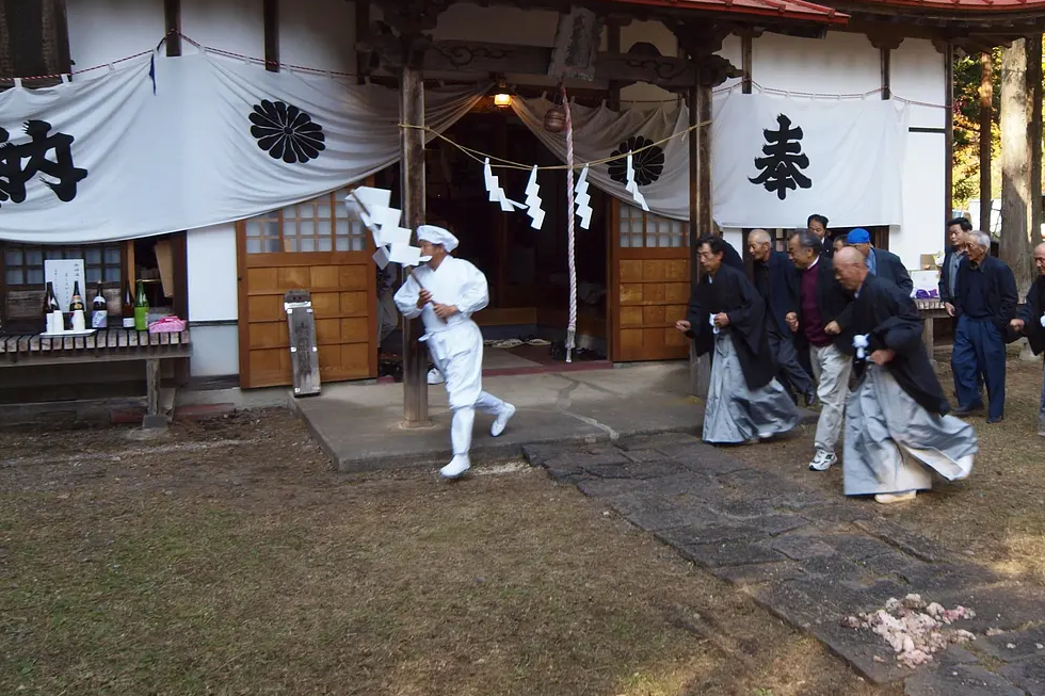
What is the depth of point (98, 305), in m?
8.22
